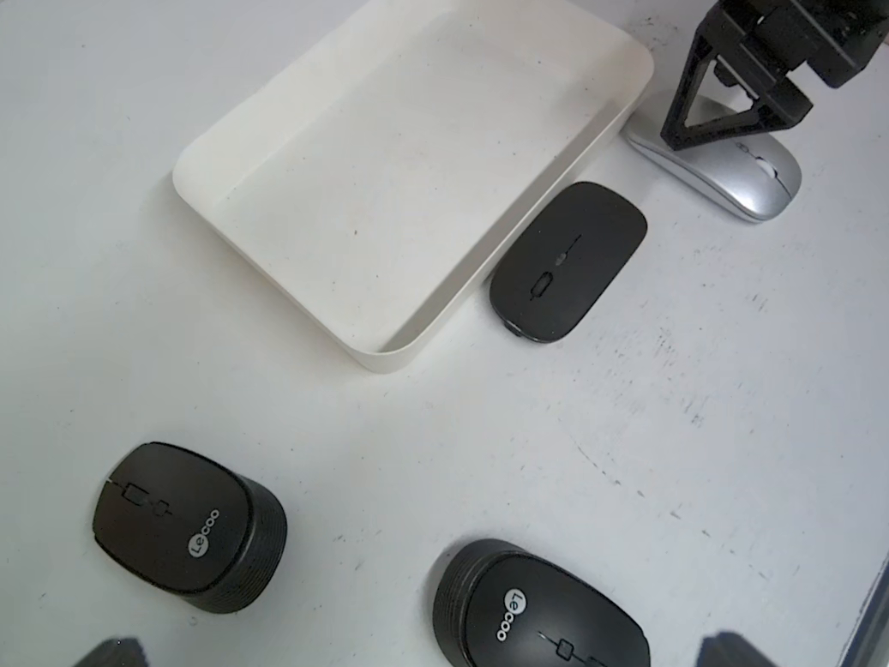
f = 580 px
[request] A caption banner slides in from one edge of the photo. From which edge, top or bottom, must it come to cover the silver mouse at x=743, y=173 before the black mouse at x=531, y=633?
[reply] top
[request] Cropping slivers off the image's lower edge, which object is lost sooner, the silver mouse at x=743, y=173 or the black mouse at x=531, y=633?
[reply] the black mouse
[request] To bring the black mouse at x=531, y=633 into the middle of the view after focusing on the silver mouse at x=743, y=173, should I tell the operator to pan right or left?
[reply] left
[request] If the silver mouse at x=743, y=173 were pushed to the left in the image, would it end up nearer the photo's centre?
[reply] yes
